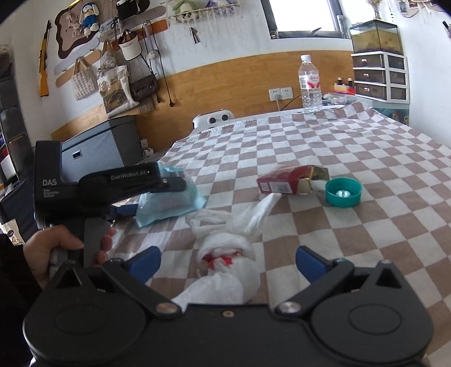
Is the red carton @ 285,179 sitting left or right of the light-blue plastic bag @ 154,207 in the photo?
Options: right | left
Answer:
right
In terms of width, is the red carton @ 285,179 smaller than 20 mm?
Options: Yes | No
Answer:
No
